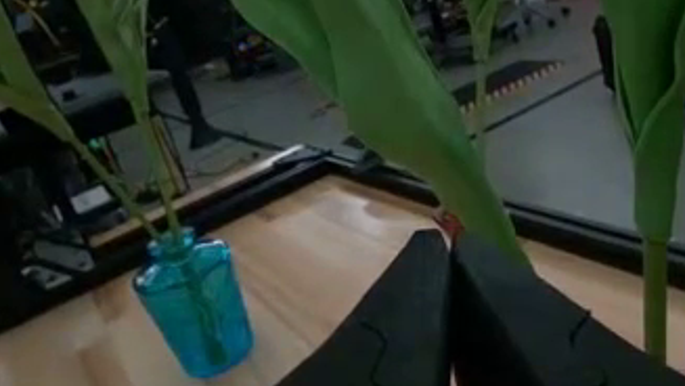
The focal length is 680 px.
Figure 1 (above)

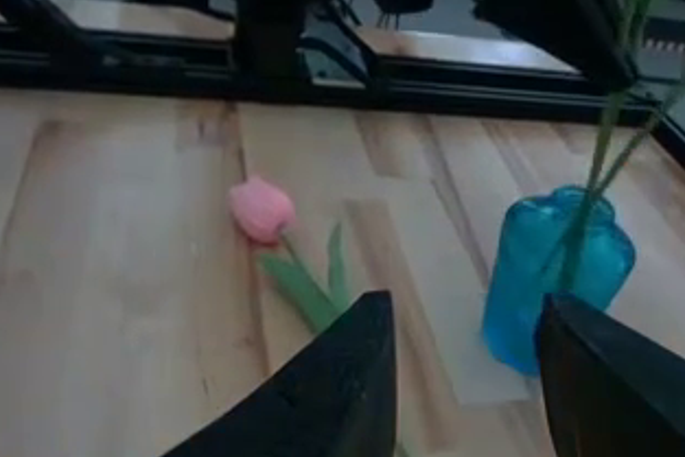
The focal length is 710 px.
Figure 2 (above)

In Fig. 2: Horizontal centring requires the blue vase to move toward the left.
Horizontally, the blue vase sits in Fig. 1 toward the left.
